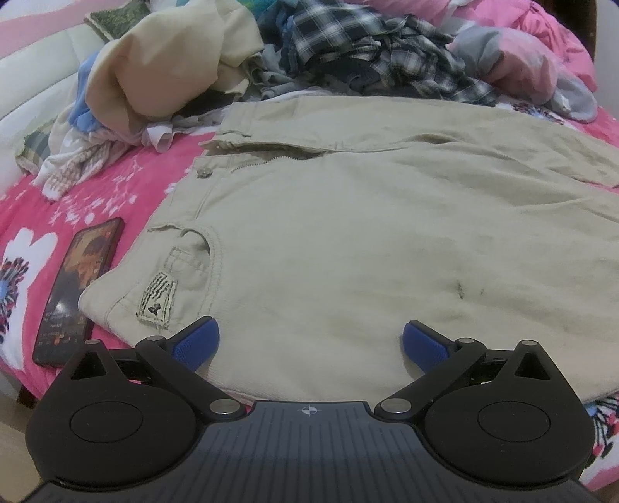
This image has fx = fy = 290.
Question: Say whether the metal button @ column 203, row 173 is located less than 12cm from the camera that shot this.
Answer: No.

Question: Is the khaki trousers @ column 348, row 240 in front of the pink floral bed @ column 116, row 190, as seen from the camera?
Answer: Yes.

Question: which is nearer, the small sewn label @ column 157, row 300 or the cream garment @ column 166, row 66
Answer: small sewn label

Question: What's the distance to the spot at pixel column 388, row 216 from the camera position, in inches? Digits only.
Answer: 8.1

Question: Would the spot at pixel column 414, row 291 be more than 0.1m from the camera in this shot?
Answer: Yes.

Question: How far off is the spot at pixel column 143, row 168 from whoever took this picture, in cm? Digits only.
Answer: 35.1

